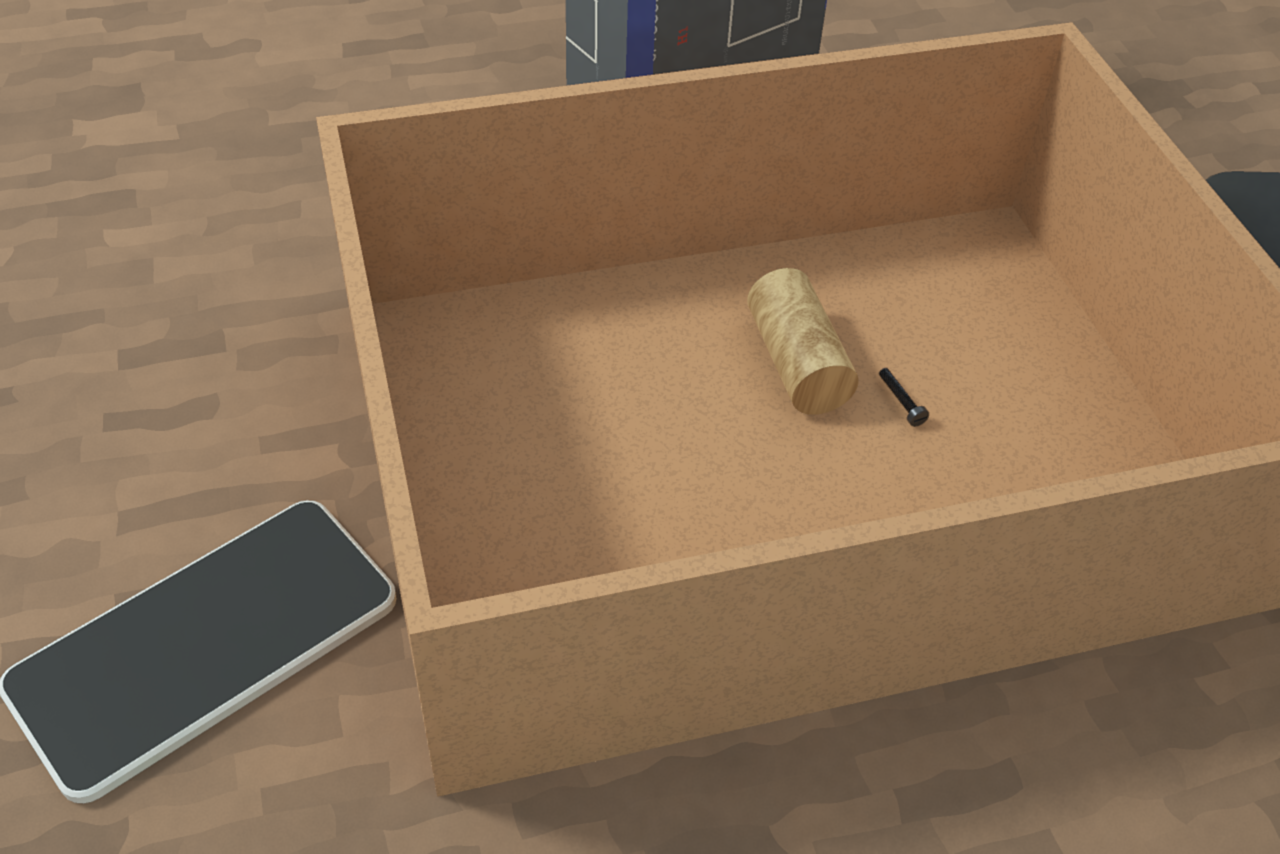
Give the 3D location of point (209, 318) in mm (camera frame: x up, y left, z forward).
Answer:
(58, 230, 733)

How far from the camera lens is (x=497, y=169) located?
0.695 meters

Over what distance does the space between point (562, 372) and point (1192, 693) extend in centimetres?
33.6

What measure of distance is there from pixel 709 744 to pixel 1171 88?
0.583m

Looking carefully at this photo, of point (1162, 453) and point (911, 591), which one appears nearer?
point (911, 591)

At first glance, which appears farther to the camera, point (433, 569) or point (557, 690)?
point (433, 569)

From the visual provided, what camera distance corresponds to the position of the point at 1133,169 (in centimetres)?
68.6

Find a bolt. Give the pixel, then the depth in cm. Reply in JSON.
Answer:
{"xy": [904, 398], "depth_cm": 69.6}

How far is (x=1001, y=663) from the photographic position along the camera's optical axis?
59.8 centimetres

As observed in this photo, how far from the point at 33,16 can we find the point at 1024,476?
0.710 meters

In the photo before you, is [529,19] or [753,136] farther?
[529,19]

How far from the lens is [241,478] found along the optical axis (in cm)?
66.1

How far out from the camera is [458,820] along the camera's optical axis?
549 millimetres

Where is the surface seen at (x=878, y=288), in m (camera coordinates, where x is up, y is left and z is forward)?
(0.077, -0.133, 0.761)

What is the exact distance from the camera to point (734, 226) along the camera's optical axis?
767 mm

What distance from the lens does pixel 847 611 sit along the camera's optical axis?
1.740ft

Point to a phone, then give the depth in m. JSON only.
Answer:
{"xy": [193, 649], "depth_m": 0.587}

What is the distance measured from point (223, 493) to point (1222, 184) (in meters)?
0.601

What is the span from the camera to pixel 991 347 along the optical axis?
2.406 feet
